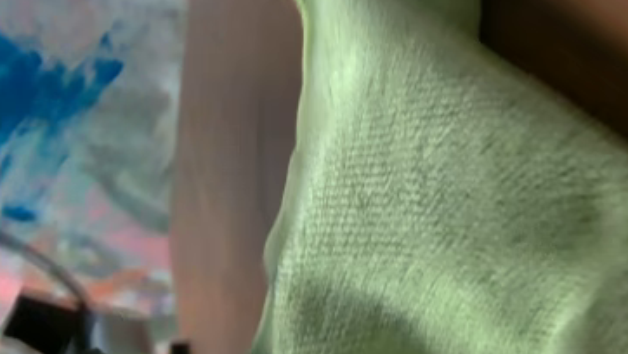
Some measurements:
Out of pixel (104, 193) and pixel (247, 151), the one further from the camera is pixel (104, 193).
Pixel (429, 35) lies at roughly 0.123 meters from the camera.
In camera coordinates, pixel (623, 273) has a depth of 0.080 meters.
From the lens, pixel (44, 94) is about 1.054 meters away.
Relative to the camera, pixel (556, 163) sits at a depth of 0.094 meters.
